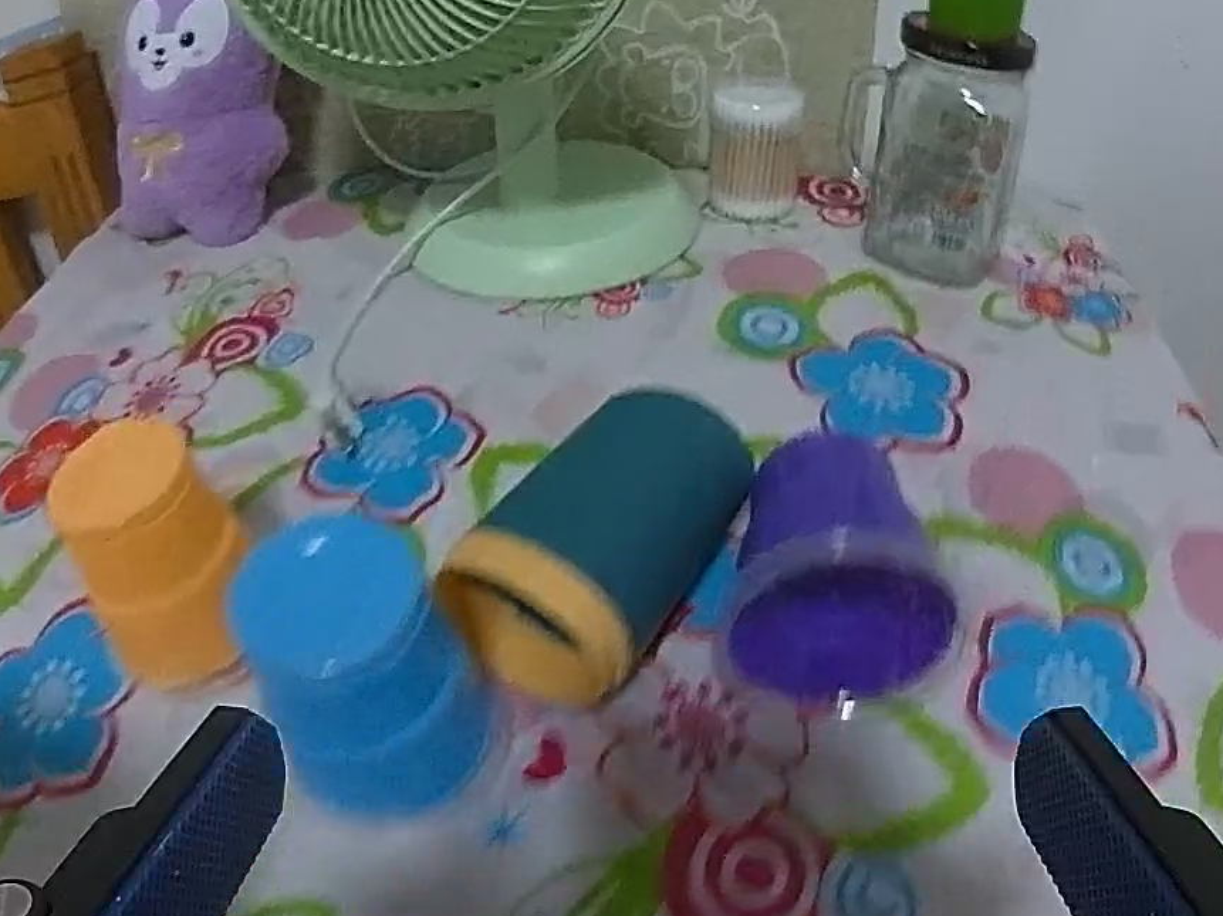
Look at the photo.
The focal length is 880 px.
Copying the photo's arrangement of the orange cup at (156, 547) and the cotton-swab jar at (756, 118) onto a shelf, which side would the orange cup at (156, 547) occupy, right or left?
Left.
Scanning this photo from top to bottom, which of the orange cup at (156, 547) or the cotton-swab jar at (756, 118) do you reach last?
The orange cup.
Shove the orange cup at (156, 547) toward the cotton-swab jar at (756, 118): does it go left or right in this picture?
Right.
If I tell someone to run a cable straight from the camera to one object, which needs more cable, the cotton-swab jar at (756, 118) or the purple cup at (843, 605)?
The cotton-swab jar.
Sorting objects by depth in ascending order, with depth measured from the camera, which comes first, the cotton-swab jar at (756, 118) or the orange cup at (156, 547)?
The orange cup.
